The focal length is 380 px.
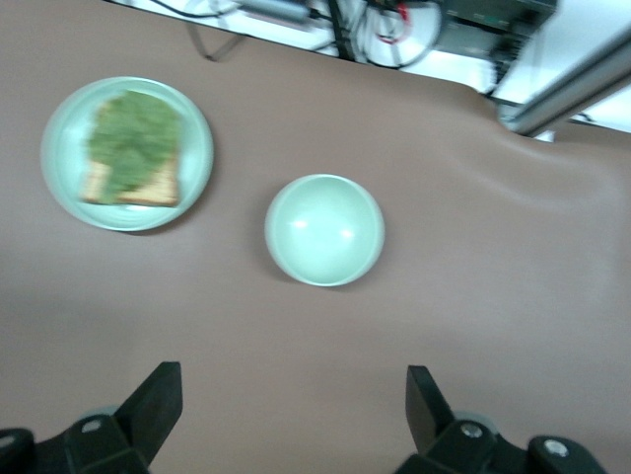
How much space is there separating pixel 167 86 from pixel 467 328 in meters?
0.51

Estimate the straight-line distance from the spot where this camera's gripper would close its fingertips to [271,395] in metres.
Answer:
0.35

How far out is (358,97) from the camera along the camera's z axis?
0.54 meters

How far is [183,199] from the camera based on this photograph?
0.49 m

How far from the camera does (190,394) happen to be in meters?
0.48

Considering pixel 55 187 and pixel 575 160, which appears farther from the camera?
pixel 575 160

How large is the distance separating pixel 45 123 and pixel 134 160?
149 millimetres

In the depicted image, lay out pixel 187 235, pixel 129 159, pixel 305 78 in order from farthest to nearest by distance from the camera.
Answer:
1. pixel 305 78
2. pixel 187 235
3. pixel 129 159

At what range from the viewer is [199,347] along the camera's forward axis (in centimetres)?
48.5

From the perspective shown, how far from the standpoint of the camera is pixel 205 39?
1.724 ft

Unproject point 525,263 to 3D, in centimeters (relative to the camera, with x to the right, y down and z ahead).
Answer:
(28.9, 3.1, 53.2)

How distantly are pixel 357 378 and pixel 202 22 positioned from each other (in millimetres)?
528

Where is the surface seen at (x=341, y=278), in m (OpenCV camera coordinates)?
(0.028, 0.045, 0.463)

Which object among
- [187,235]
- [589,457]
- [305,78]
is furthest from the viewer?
[305,78]

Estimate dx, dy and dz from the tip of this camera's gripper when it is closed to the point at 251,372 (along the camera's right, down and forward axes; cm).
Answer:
(-7.5, 10.6, 32.3)

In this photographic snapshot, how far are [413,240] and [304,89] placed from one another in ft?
0.85

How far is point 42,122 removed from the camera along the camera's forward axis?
1.629 feet

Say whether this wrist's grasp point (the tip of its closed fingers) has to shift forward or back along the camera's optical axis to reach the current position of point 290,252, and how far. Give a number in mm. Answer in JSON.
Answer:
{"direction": "forward", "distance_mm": 321}

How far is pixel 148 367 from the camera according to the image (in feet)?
1.57

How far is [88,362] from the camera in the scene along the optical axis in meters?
0.47

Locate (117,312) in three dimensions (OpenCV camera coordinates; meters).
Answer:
(-0.254, 0.090, 0.481)

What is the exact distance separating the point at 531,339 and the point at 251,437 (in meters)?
0.40

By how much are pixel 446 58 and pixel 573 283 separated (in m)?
0.37

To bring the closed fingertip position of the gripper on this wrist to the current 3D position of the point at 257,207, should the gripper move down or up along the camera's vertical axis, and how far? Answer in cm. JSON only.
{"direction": "up", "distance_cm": 10.7}

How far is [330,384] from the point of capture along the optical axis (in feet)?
1.62

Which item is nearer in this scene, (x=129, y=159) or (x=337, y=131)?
(x=129, y=159)

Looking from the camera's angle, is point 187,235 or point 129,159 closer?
point 129,159
